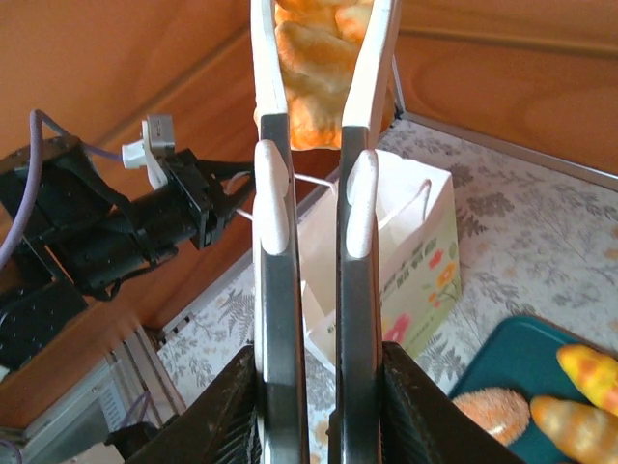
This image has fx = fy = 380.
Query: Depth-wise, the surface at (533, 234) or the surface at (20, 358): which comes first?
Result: The surface at (20, 358).
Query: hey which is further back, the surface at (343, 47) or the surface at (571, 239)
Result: The surface at (571, 239).
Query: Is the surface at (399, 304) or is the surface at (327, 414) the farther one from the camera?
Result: The surface at (327, 414).
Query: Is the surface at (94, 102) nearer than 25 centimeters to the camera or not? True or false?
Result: False.
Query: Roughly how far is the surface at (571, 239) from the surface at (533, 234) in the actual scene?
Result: 4.9 centimeters.
